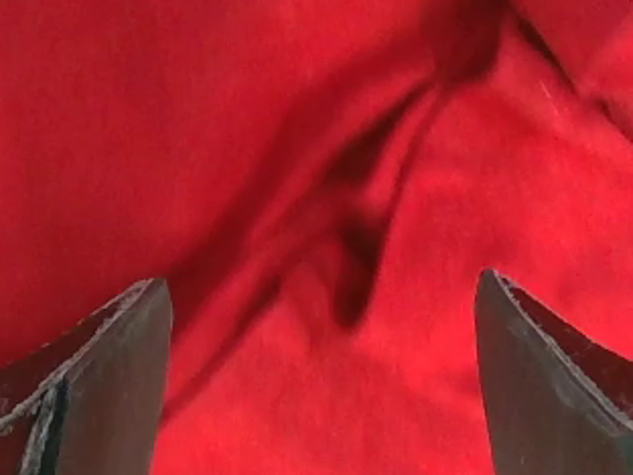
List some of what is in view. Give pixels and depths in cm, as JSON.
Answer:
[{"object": "cloth", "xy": [317, 411], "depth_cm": 20.8}]

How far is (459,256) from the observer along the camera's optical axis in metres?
0.195

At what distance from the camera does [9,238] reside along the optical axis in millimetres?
172

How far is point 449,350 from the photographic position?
202 mm

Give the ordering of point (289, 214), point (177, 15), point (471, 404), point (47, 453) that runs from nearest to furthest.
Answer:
1. point (47, 453)
2. point (177, 15)
3. point (289, 214)
4. point (471, 404)

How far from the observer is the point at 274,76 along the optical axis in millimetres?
176

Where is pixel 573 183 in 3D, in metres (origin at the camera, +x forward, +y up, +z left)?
(0.194, 0.013, -0.063)

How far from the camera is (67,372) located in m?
0.100

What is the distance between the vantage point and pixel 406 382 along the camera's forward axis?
0.209m

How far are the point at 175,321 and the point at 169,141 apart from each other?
0.044 m

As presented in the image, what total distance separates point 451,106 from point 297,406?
0.085 metres

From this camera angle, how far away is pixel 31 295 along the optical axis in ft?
0.585

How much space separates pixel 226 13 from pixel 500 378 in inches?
3.67

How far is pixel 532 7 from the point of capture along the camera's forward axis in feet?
0.555

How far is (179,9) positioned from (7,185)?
0.052 meters

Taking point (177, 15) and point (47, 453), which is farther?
point (177, 15)

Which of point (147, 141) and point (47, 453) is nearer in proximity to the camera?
point (47, 453)

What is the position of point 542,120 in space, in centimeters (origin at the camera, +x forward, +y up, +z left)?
(18.2, 2.7, -5.2)
